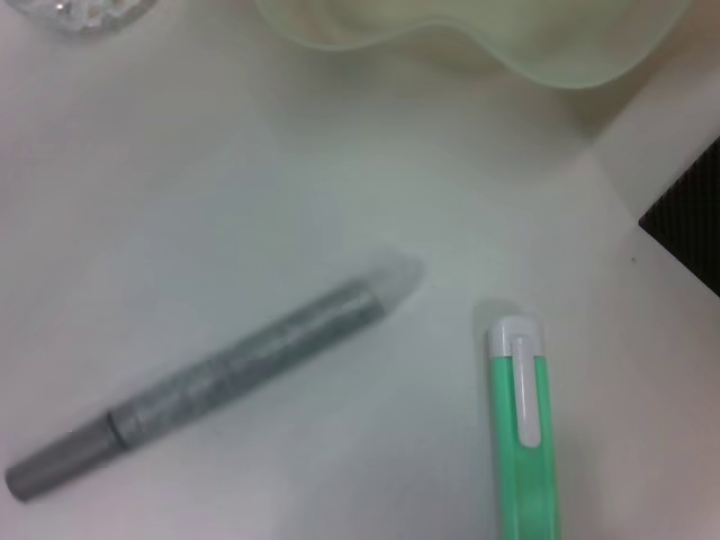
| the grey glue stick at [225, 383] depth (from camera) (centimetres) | 20.4 |
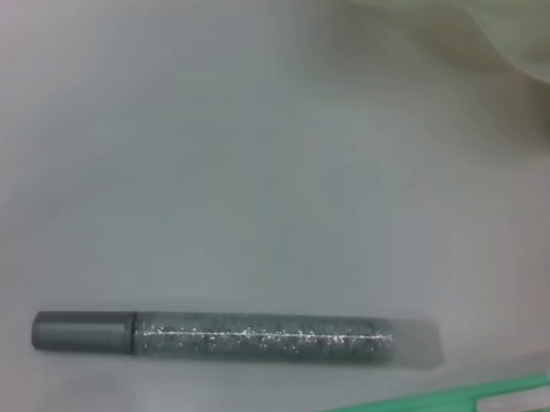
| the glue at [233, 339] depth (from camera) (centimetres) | 22.1 |
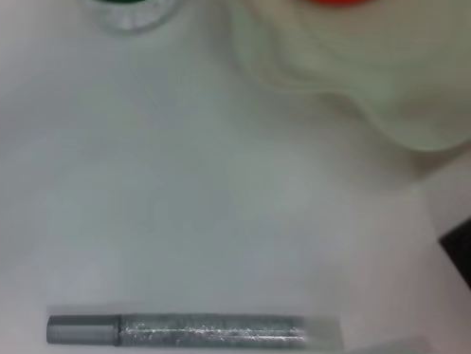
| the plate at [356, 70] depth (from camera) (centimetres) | 30.9 |
